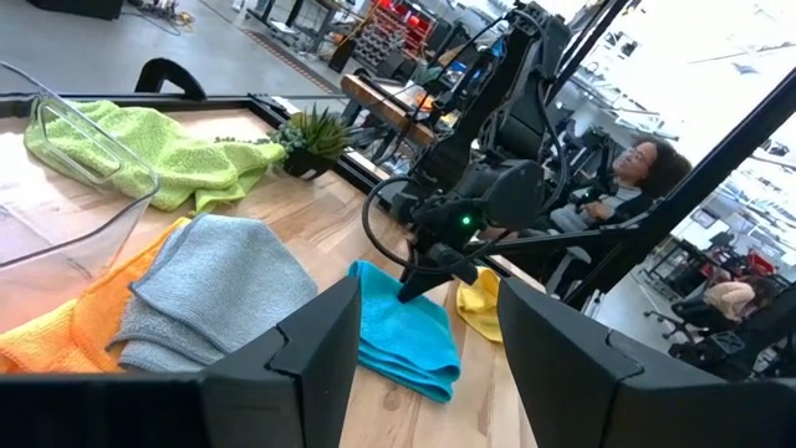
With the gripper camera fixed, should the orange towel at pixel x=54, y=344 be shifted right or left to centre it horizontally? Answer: right
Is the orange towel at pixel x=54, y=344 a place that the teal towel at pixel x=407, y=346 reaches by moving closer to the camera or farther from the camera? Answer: closer
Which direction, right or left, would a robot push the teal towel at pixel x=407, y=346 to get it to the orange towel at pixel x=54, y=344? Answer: left
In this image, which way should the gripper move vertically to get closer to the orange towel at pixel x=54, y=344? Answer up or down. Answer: down
